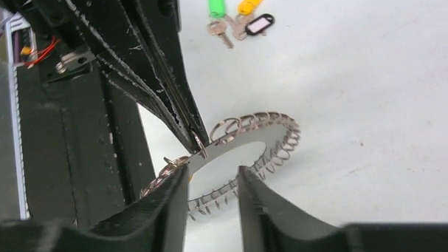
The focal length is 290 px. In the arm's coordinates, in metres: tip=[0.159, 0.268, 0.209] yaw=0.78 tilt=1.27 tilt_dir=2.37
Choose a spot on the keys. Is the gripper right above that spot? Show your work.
Keys: at (232, 22)
Where the gripper would land: (227, 217)
Error right in the picture ≈ 0.013 m
Error up in the picture ≈ 0.269 m
Picture right, in the arm's axes = (cos(yaw), sin(yaw)) = (cos(0.78), sin(0.78)) = (0.711, 0.703)
Picture up, in the arm's axes = (-sin(yaw), cos(yaw)) = (-0.703, 0.711)
Move = error right * picture right + error up * picture up = 0.013 * (0.711, 0.703) + 0.269 * (-0.703, 0.711) = (-0.180, 0.200) m
New position = tip + move = (0.159, 0.268) + (-0.180, 0.200) = (-0.021, 0.468) m
Length of the move = sqrt((-0.180)^2 + 0.200^2) = 0.269 m
Lined up (within 0.02 m)? 0.269 >= 0.02, so no
